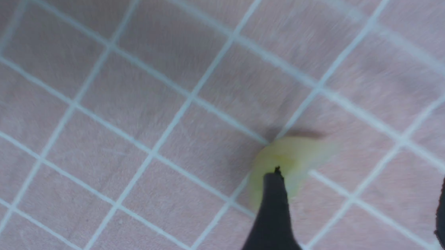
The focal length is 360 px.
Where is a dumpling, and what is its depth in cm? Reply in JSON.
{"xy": [290, 156], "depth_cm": 18.6}
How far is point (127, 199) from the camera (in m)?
0.203
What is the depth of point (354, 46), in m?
0.172
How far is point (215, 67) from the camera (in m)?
0.181
